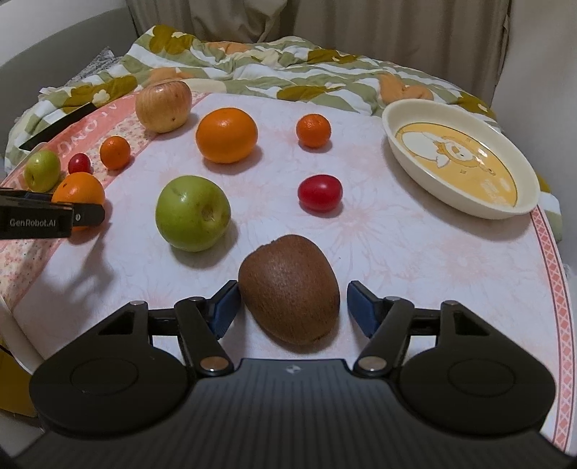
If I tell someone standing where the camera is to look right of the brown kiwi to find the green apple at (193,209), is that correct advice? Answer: No
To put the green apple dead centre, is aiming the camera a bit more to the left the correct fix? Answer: Yes
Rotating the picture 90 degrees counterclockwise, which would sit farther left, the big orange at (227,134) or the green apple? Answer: The big orange
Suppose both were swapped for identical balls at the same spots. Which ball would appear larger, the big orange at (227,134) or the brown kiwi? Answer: The brown kiwi
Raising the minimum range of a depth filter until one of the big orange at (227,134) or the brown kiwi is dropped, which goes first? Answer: The brown kiwi
